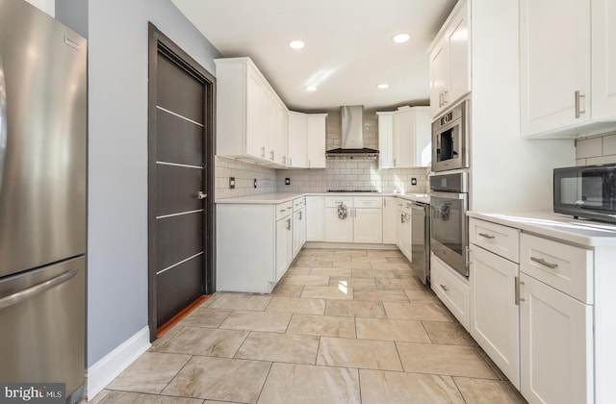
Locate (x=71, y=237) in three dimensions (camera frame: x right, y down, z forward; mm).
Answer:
(-1059, 158, 1289)

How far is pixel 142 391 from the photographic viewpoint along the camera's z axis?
1.46 meters

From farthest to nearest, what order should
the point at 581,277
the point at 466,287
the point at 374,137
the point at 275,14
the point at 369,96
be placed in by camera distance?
the point at 374,137 > the point at 369,96 > the point at 275,14 > the point at 466,287 > the point at 581,277

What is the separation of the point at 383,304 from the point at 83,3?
2.81 metres

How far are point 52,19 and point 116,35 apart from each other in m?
0.44

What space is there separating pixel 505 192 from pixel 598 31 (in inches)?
36.4

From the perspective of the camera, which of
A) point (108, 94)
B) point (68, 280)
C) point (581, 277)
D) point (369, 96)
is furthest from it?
point (369, 96)

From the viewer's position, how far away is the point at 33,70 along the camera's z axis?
3.63ft

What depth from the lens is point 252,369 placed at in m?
1.62

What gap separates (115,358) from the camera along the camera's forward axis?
1.58 meters

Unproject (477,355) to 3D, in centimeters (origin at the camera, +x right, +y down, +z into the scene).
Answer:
(103, 93, 174)

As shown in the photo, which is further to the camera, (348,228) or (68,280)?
(348,228)

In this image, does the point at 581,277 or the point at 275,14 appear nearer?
the point at 581,277

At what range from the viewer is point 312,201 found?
4.81 metres

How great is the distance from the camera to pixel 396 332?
6.70 feet

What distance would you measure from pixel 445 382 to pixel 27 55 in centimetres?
236

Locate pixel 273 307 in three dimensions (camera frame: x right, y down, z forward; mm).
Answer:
(-296, 911, 2486)

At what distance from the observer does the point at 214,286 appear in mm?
2832

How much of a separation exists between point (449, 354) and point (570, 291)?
3.14 ft

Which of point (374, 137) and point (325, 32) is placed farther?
point (374, 137)

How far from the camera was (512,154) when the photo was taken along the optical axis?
6.19ft

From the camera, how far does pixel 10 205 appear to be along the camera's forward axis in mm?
1034

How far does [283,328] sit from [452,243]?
139 cm
